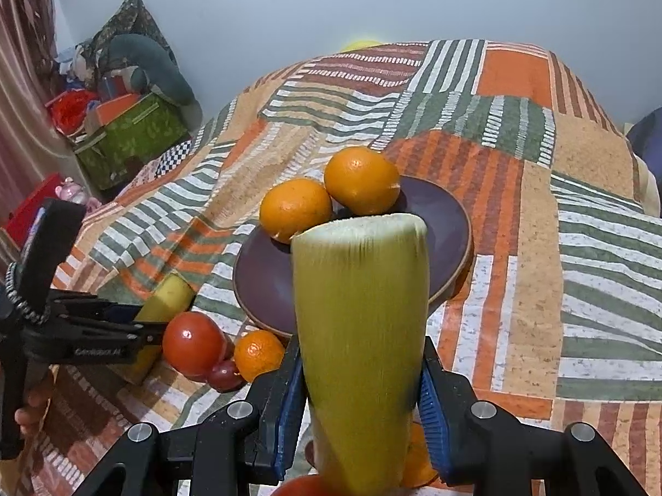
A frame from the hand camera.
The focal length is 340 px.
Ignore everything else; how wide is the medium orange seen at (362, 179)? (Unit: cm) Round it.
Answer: Something like 7 cm.
